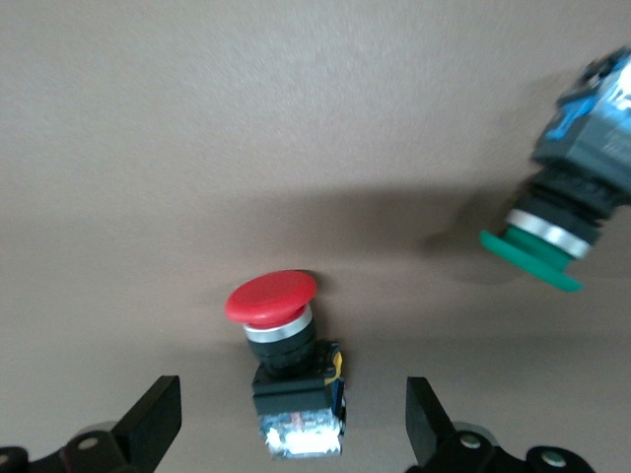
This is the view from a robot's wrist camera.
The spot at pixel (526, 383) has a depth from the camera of 7 inches.
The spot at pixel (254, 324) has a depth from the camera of 6 inches.
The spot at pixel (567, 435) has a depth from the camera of 7 inches.
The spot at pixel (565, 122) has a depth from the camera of 5 inches.
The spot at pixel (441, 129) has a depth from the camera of 6 inches.
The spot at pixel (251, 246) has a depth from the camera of 7 inches.
